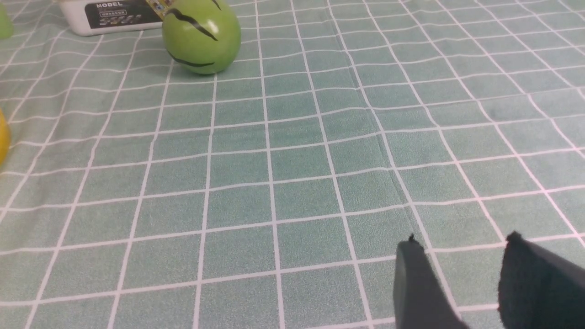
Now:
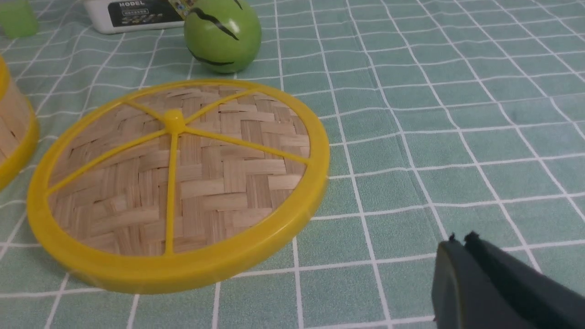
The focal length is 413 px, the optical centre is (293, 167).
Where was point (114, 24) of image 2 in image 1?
[92, 26]
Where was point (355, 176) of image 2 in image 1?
[337, 176]
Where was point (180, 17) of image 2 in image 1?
[159, 18]
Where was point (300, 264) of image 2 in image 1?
[282, 266]
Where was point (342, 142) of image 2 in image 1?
[323, 142]
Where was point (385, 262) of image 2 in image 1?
[366, 262]
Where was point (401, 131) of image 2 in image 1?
[382, 131]
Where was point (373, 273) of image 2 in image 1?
[354, 273]
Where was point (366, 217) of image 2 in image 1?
[348, 217]
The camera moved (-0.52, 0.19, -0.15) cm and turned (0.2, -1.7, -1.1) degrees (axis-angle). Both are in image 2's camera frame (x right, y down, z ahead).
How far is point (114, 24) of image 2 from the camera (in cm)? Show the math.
Match in image 1: (92, 26)
Lens distortion: small
Without the rotation = (92, 26) rotated by (-0.2, 1.7, 1.1) degrees = (110, 26)
Parallax in x = 110 - 114 = -4 px, too small to triangulate
Estimated depth: about 51.3 cm
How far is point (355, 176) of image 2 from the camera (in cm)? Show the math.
Match in image 1: (337, 176)
Lens distortion: small
Without the rotation = (337, 176) rotated by (-0.2, 1.7, 1.1) degrees = (349, 178)
Parallax in x = 349 - 355 = -6 px, too small to triangulate
Estimated depth: about 31.9 cm
